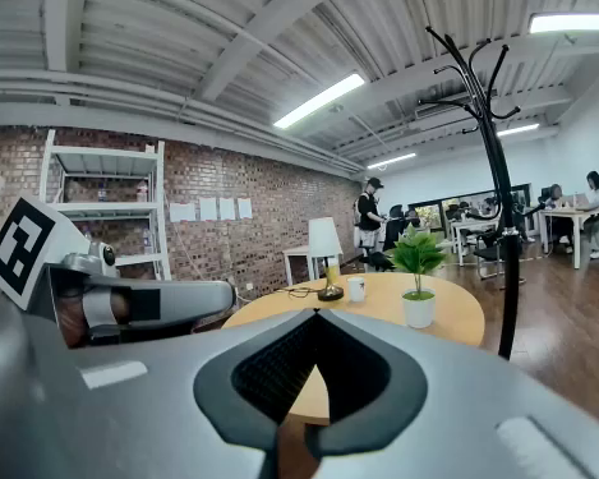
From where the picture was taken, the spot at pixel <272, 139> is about 106.5 in away.
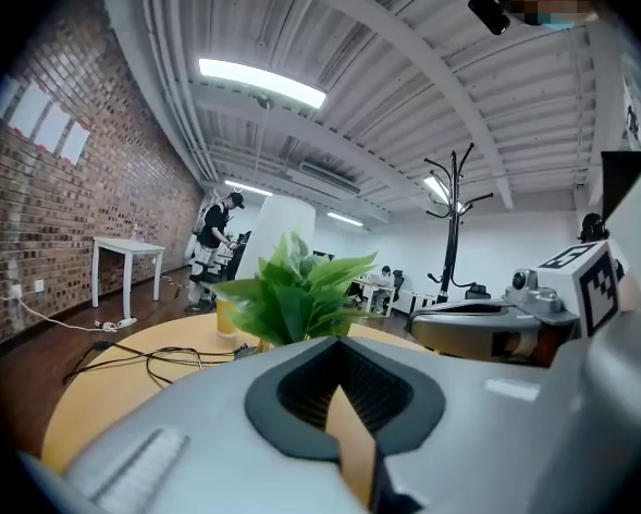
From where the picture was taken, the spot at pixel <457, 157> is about 69.2 in away.
